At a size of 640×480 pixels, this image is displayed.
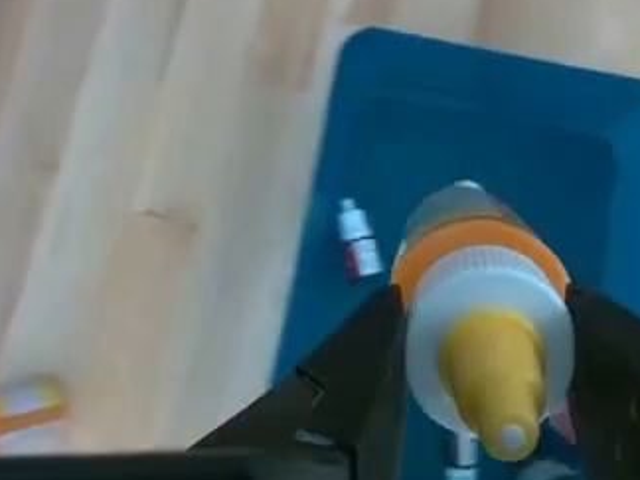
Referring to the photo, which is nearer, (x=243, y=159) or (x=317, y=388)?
(x=317, y=388)

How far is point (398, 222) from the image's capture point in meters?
0.381

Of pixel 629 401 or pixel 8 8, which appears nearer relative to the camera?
pixel 629 401

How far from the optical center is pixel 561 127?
378 mm

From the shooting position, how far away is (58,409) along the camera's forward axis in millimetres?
379

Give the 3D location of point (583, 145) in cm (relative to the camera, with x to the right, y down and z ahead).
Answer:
(16.4, -5.9, 37.6)

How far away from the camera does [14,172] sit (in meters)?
0.411

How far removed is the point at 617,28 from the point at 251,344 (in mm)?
303

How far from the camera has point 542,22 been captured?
0.392 meters

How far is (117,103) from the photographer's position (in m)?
0.411

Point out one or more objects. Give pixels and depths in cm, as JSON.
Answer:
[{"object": "orange collar", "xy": [423, 279], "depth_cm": 10.6}]

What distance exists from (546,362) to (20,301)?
1.203ft

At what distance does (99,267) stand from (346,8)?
0.216 meters

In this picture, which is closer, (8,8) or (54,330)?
(54,330)

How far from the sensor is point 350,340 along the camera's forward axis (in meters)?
0.084

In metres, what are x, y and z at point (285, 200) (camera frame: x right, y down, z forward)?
(-0.019, -0.024, 0.392)

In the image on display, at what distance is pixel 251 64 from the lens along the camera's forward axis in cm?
40.7

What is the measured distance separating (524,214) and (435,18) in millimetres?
138
